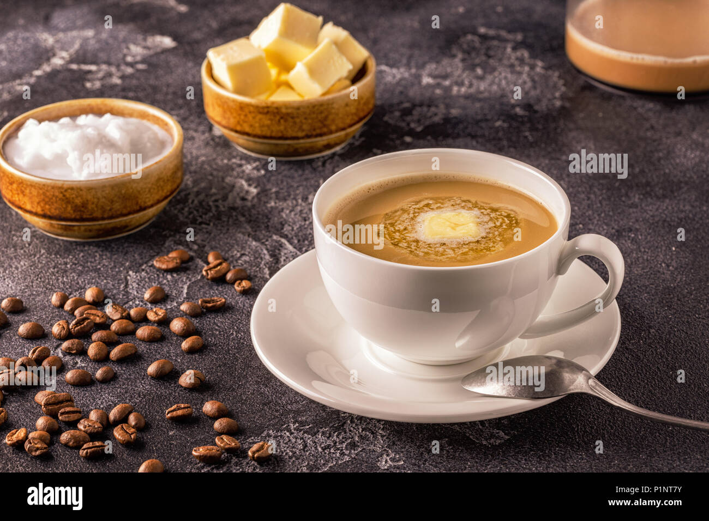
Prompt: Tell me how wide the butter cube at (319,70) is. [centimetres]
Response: 2.1 cm

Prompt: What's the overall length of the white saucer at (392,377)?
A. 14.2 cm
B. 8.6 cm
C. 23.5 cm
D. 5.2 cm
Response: A. 14.2 cm

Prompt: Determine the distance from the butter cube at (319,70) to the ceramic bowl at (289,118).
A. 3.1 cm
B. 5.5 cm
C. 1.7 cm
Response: A. 3.1 cm

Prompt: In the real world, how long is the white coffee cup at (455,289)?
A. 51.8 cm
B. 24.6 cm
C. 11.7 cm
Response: C. 11.7 cm

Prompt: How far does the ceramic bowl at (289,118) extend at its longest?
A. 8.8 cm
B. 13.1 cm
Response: A. 8.8 cm

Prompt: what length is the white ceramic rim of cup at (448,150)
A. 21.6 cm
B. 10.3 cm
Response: B. 10.3 cm

